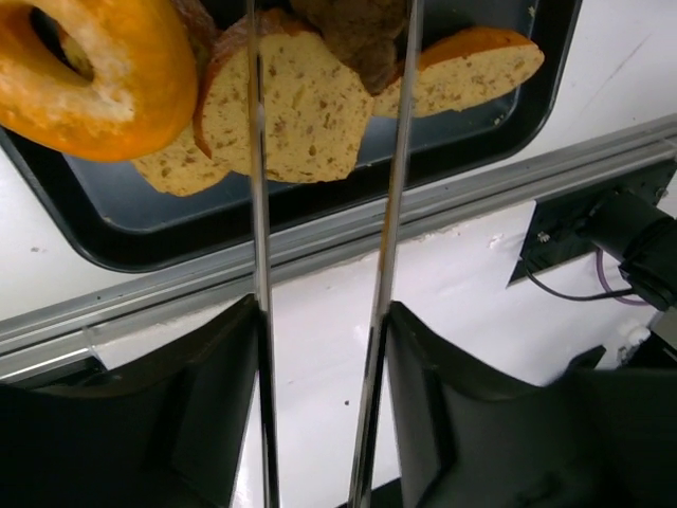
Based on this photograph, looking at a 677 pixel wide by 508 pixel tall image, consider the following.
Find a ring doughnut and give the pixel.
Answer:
(85,74)

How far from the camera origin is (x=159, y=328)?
0.319 m

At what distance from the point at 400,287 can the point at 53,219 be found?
0.285 meters

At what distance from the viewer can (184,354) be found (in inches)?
3.57

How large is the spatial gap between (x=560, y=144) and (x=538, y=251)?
0.131 meters

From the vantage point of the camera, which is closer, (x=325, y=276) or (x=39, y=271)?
(x=39, y=271)

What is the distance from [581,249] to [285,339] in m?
0.370

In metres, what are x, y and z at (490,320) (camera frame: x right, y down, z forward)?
(0.192, 0.079, 0.526)

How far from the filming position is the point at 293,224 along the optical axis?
0.287 m

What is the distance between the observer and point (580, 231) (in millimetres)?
460

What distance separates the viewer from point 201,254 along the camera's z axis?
273 mm

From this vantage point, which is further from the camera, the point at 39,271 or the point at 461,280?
the point at 461,280

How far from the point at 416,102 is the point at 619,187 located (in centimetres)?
30.6

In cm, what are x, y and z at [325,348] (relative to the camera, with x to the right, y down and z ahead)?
(-1.4, 9.3, 42.5)

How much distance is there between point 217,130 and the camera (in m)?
0.194

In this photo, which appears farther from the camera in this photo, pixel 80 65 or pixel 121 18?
pixel 80 65

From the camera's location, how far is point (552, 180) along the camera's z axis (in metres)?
0.405

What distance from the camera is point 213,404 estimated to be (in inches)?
3.58
